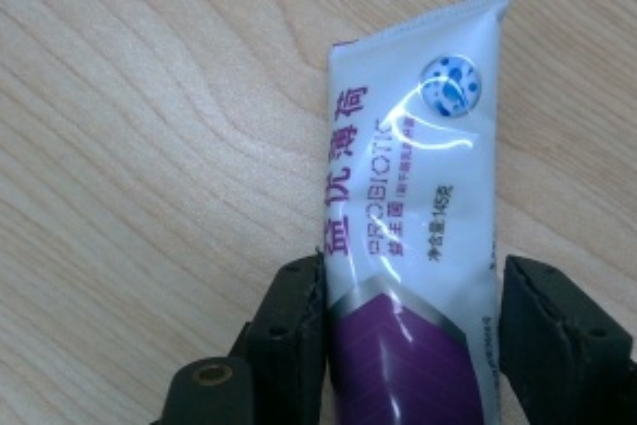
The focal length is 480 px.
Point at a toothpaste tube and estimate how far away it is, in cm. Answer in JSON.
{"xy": [408, 246], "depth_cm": 9.8}
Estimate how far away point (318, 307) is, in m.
0.082
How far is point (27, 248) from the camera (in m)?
0.115
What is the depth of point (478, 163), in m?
0.100
